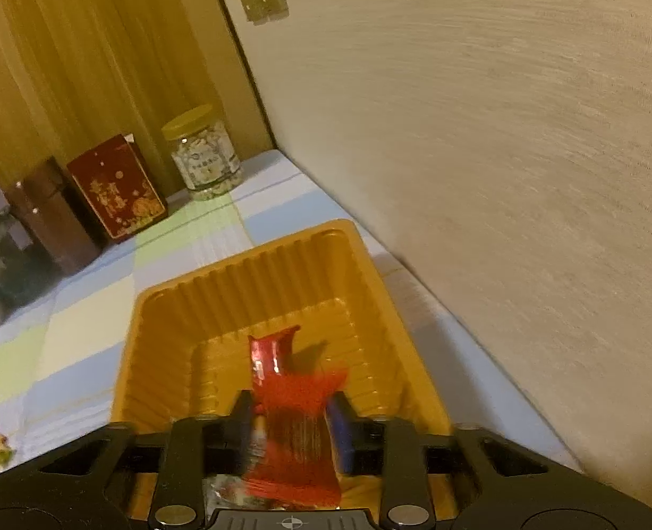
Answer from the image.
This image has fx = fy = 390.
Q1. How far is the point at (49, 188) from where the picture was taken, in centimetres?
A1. It's 52.9 centimetres away.

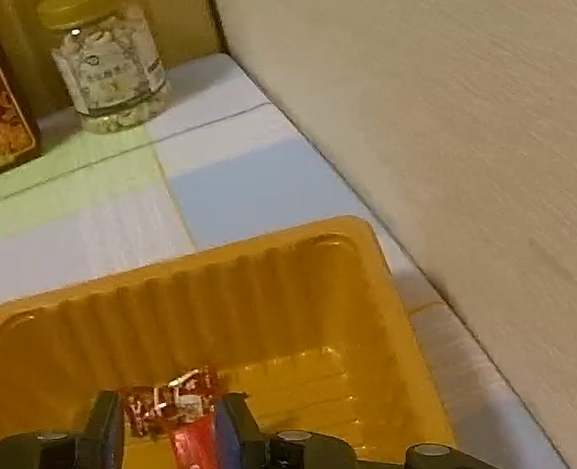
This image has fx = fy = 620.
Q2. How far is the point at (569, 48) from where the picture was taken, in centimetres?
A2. It's 18.7 centimetres away.

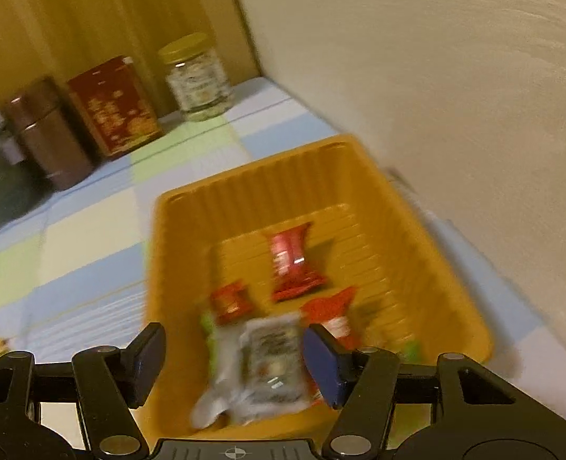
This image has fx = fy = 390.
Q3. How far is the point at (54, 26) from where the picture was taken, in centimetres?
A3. It's 55.5 centimetres away.

